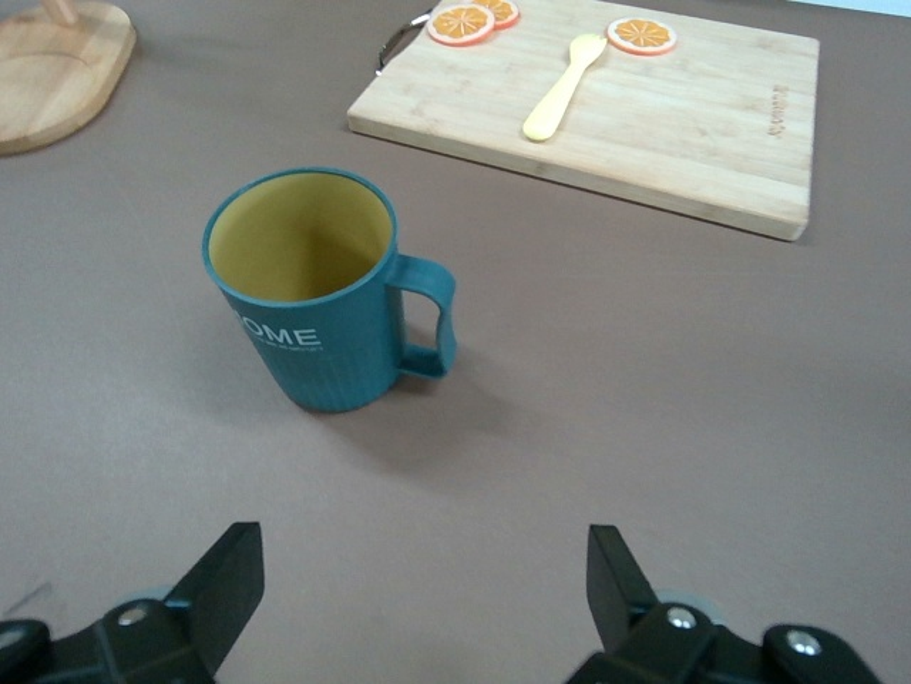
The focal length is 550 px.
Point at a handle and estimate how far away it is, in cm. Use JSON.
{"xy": [422, 277], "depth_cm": 23.7}
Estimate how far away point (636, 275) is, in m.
0.345
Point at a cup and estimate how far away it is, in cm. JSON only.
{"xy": [308, 267], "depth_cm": 30.0}
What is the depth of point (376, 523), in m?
0.261
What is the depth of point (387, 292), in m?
0.240
